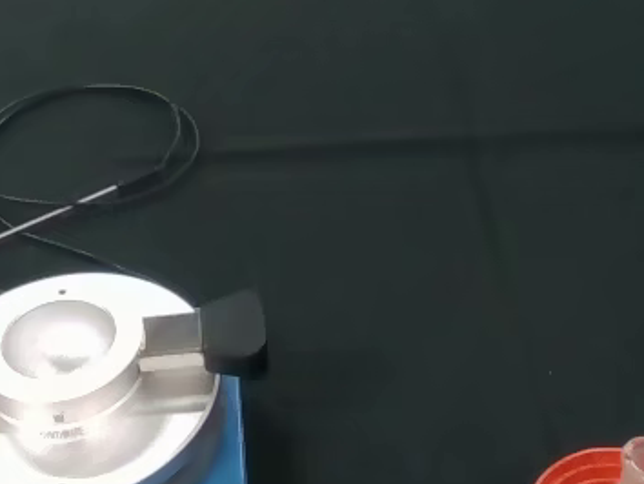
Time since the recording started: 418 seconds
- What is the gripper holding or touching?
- Can't tell; no gripper is clearly visible
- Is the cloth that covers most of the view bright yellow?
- No, the cloth is black or very dark.
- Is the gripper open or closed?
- It can't be determined, because the gripper's jaws aren't clearly in view.
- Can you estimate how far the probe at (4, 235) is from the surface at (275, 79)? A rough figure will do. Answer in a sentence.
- It's about 0.25 meters.
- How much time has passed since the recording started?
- 418 seconds
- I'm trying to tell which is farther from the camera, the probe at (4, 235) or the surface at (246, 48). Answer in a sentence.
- My answer is the surface at (246, 48).
